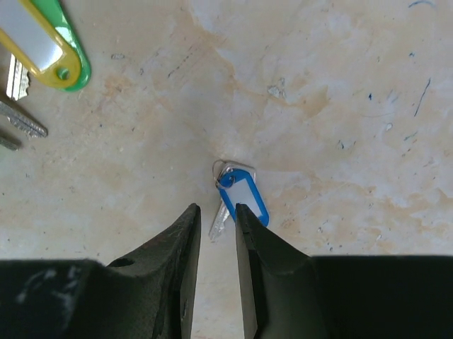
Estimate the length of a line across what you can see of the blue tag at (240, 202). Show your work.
Physical size ≈ 2.2 cm
Edges: (228, 209), (259, 193)
Size in pixels = √((259 - 228)² + (209 - 193)²) = 35 px
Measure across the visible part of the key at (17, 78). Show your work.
Physical size ≈ 1.8 cm
Edges: (15, 100), (20, 63)
Size in pixels = √((20 - 15)² + (100 - 63)²) = 37 px
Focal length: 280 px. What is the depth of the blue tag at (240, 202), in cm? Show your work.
Depth = focal length · physical size / size in pixels = 280 · 2.2 / 35 = 17.6 cm
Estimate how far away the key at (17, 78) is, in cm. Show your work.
Depth = focal length · physical size / size in pixels = 280 · 1.8 / 37 = 13.6 cm
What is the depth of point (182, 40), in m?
0.143
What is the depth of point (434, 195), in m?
0.208
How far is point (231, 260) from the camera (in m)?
0.189
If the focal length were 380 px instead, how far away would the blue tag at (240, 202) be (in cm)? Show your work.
Depth = focal length · physical size / size in pixels = 380 · 2.2 / 35 = 23.9 cm
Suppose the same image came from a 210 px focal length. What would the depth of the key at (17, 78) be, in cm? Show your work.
Depth = focal length · physical size / size in pixels = 210 · 1.8 / 37 = 10.2 cm
